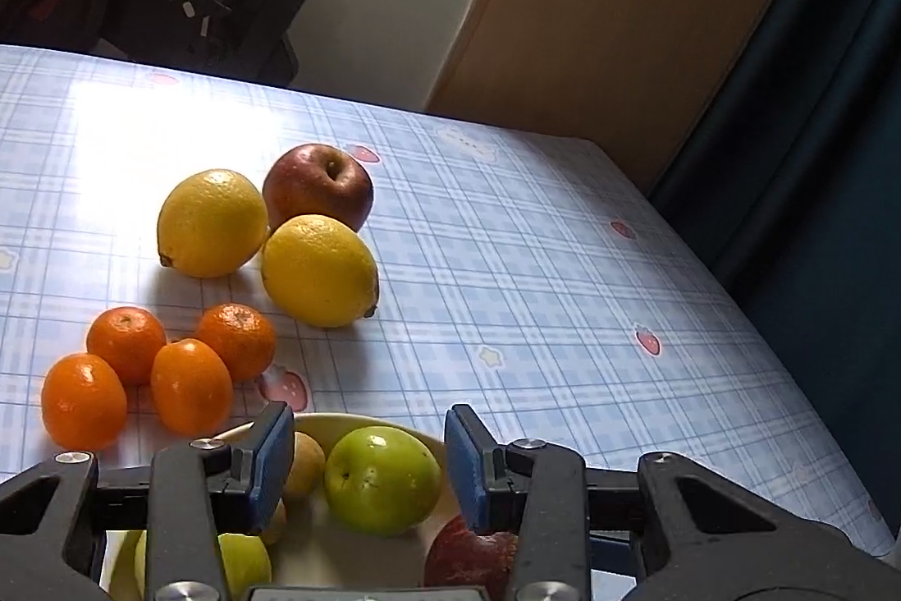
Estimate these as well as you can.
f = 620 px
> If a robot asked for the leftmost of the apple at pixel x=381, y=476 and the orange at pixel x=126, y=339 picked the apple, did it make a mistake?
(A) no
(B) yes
(B)
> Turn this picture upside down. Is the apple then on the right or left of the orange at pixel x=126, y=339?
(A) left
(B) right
(A)
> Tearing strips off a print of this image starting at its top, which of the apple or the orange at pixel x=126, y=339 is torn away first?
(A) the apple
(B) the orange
(B)
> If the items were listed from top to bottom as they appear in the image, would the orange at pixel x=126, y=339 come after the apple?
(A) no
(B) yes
(A)
